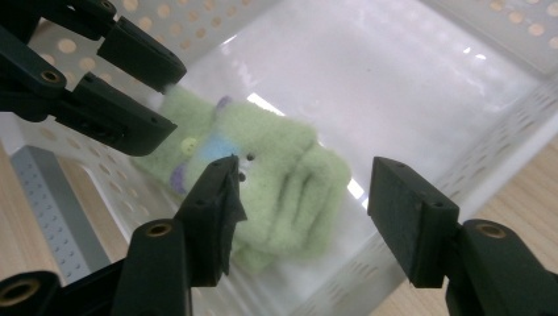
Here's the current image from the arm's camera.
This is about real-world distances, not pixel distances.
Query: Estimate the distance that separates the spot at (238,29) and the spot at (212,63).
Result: About 0.038 metres.
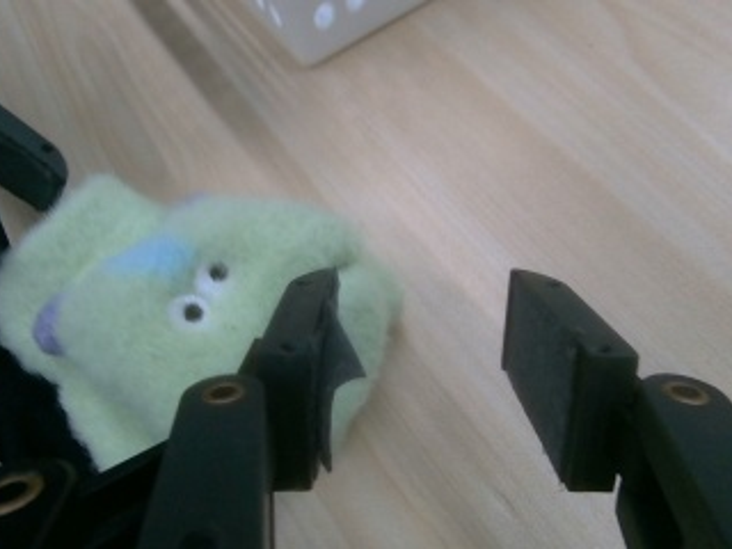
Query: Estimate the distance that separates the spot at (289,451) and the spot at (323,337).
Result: About 0.019 metres.
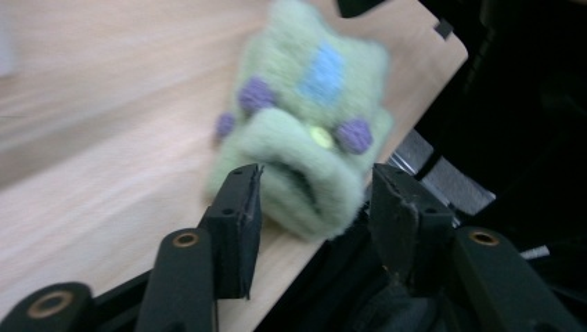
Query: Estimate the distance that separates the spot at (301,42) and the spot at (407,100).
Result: About 0.142 metres.
